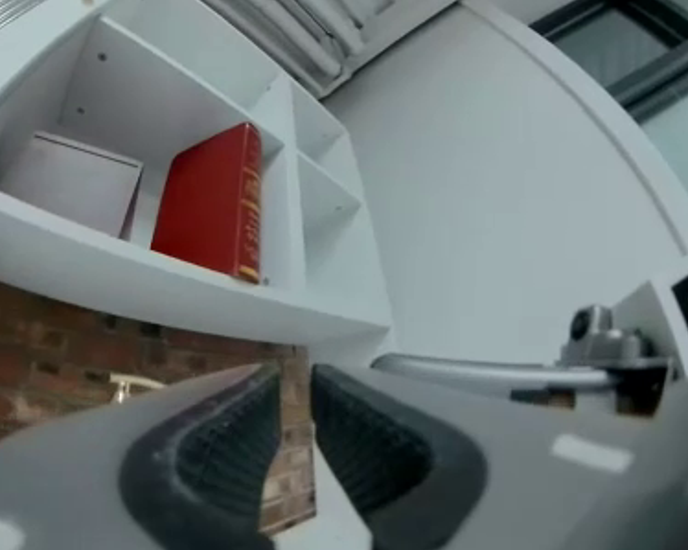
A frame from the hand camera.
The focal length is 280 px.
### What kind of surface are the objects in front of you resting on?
A white shelf

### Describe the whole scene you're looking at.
I'm looking up at a white shelving unit with several compartments, one of which holds a thick red book with gold-coloured marks on its spine and a pale, boxy object. Beside the unit is a large plain white panel, and there is brickwork below it. My two dark, ridged fingertips are in the foreground, with a curved grey bar and a small metallic fitting to the right.

### The shelf at (x=155, y=280) — depth in mm? Tell me briefly.
About 247 mm from the camera.

### Give me the direct distance from the red book at (x=214, y=203) to the shelf at (x=155, y=280). [mm] Tell me briefly.
Looks like 141 mm.

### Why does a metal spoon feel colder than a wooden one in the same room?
Metal conducts heat away from your hand faster than wood does.

### For this image, determine the depth of the red book at (x=214, y=203). [mm] Tell me briefly.
338 mm.

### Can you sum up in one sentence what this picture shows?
My gripper is in front of a white shelving unit that holds a thick red book and a pale, boxy object, with a brick surface below.

